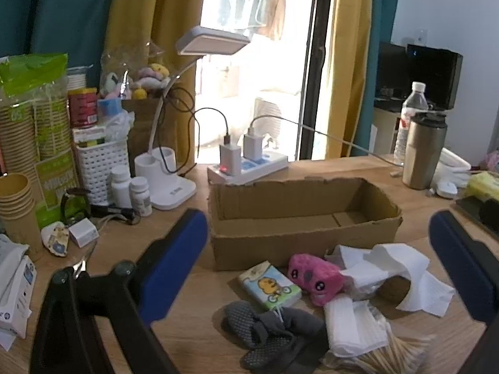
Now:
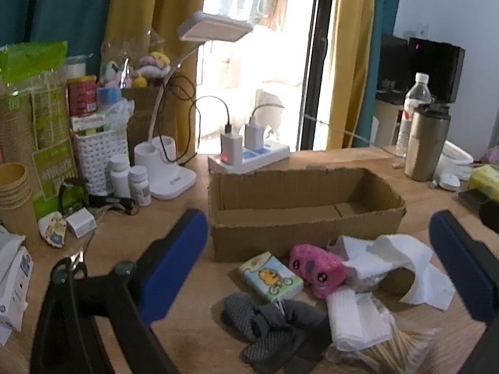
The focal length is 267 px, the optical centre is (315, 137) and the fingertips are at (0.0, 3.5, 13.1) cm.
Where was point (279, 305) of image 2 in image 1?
[278, 313]
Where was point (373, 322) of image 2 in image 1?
[370, 329]
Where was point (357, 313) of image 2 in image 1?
[354, 320]
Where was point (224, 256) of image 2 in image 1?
[224, 265]
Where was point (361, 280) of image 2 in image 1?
[358, 288]
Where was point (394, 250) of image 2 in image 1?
[390, 258]
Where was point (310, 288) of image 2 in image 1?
[309, 296]
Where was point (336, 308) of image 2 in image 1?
[334, 316]
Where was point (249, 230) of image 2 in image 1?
[249, 240]
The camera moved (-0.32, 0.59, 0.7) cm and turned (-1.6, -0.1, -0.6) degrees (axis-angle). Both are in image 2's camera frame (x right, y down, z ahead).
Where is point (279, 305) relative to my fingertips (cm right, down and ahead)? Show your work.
In image 1: (278, 313)
Lens distortion: too large to triangulate
Estimated depth ≈ 22.0 cm
Right of the camera ≈ -3.5 cm
Down from the camera ≈ 16.3 cm
Offset = (right, down, depth) - fingertips = (-3.5, 16.3, 22.0) - (0.0, 3.5, 13.1) = (-3.5, 12.8, 8.9) cm
Between the fingers? no
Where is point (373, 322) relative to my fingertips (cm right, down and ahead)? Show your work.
In image 1: (370, 329)
Lens distortion: too large to triangulate
Estimated depth ≈ 20.1 cm
Right of the camera ≈ 5.4 cm
Down from the camera ≈ 17.3 cm
Offset = (right, down, depth) - fingertips = (5.4, 17.3, 20.1) - (0.0, 3.5, 13.1) = (5.4, 13.8, 7.0) cm
Between the fingers? no
